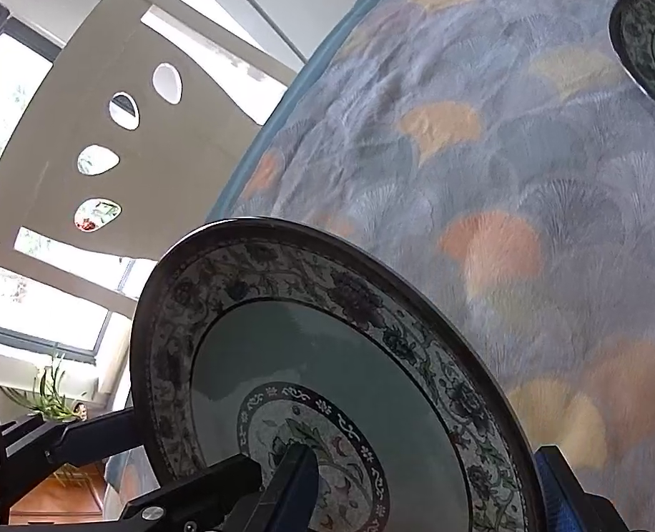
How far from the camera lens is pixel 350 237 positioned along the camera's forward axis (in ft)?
0.866

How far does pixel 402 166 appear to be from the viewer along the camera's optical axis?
0.865ft

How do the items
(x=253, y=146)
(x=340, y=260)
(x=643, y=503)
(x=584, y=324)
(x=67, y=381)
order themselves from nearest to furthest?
1. (x=340, y=260)
2. (x=643, y=503)
3. (x=584, y=324)
4. (x=253, y=146)
5. (x=67, y=381)

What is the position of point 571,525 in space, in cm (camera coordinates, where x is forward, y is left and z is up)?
(7.0, -4.9, -5.3)

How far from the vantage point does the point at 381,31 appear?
0.345 m

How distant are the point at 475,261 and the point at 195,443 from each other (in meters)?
0.154

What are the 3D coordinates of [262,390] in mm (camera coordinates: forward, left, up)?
(136, 21, -39)

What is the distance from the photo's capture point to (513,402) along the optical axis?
0.177 meters

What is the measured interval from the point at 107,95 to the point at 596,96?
491 mm

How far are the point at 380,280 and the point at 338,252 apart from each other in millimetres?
12

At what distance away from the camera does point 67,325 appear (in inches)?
58.64

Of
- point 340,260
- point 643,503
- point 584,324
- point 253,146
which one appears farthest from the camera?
point 253,146

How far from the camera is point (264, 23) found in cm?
88.0

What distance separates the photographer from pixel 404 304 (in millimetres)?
98

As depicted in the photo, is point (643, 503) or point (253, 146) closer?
point (643, 503)

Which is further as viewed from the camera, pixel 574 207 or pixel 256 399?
pixel 574 207

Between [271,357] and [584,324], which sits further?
[584,324]

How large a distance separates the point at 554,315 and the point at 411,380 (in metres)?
0.112

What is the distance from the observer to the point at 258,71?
0.549 m

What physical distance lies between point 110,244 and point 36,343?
3.932 ft

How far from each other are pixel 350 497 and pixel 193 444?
66mm

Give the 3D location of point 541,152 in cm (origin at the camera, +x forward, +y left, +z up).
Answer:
(21.4, -11.2, 6.5)

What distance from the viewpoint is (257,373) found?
0.136m
